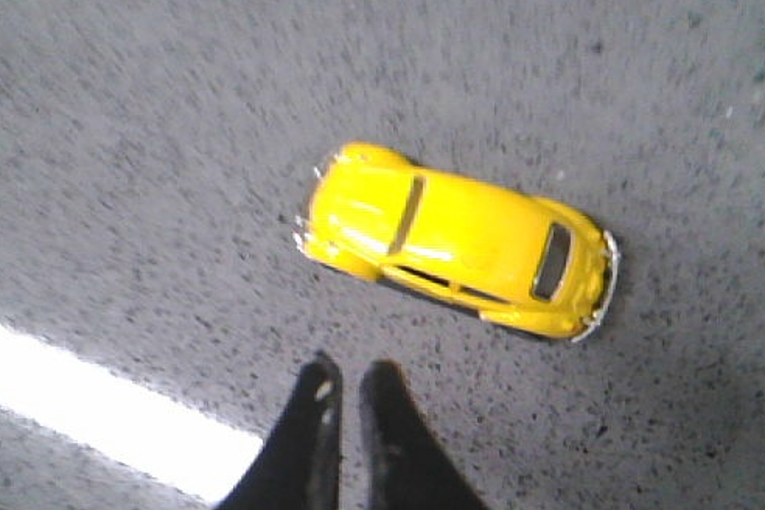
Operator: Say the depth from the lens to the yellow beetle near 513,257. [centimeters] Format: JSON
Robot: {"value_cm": 24.4}
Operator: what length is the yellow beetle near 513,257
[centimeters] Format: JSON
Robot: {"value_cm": 11.0}
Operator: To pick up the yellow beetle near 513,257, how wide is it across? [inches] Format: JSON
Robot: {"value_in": 1.6}
